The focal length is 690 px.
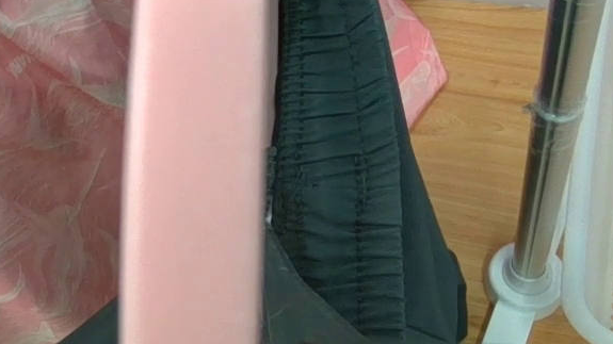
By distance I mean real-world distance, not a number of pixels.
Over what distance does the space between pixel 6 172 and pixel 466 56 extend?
48.7cm

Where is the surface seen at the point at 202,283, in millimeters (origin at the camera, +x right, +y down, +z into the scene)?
(-10, 10, 64)

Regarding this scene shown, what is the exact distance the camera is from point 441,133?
66.8cm

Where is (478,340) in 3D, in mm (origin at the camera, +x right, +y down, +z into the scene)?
(134, 134, 569)

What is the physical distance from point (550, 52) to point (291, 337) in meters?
0.276

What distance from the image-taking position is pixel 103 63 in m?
0.376

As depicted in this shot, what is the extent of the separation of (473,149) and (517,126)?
46 mm

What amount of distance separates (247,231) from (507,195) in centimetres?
58.9

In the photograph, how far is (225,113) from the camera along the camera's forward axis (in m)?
0.066

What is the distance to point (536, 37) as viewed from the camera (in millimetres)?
707

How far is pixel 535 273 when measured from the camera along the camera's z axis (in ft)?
1.751

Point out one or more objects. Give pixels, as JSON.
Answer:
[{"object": "pink hanger", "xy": [194, 100]}, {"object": "black shorts", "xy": [337, 150]}]

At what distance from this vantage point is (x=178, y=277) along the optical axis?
6.3cm

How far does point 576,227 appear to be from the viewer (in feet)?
1.615

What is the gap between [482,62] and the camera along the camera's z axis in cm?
70.2
